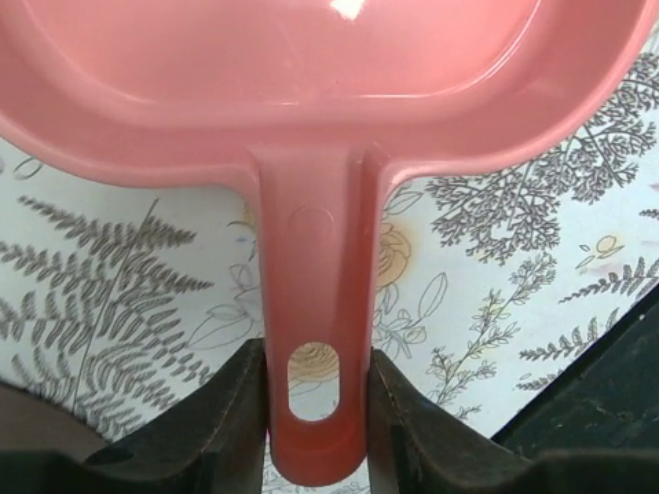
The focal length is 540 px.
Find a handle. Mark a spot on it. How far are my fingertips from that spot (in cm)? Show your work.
Where the fingertips would meet: at (317, 357), depth ≈ 14.9 cm
Handle: at (319, 212), depth ≈ 11.2 cm
Ahead = object depth - fingertip depth = 11.2 - 14.9 = -3.7 cm
Right of the fingertips ≈ 0.1 cm
Down from the fingertips ≈ -3.4 cm
Total distance = √(ahead² + right² + down²) = √((-3.7)² + 0.1² + (-3.4)²) = 5.0 cm
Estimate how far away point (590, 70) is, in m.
0.11
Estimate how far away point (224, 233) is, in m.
0.17
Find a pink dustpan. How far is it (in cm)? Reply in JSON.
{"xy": [307, 84], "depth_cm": 12.8}
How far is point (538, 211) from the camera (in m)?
0.18
